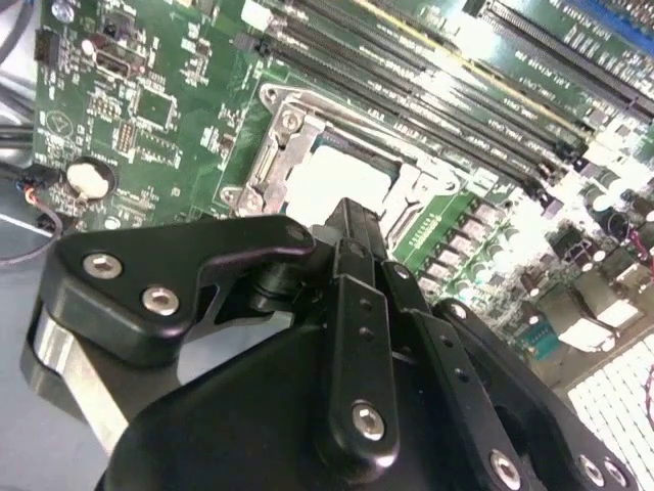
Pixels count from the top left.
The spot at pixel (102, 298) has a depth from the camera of 6.5 cm.
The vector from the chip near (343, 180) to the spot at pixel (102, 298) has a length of 13.9 cm.
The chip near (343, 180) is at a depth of 19.1 cm.
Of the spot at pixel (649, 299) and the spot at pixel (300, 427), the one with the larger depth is the spot at pixel (649, 299).
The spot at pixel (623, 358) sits 20.5 cm from the camera.
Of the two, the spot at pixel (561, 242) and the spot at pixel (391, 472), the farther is the spot at pixel (561, 242).
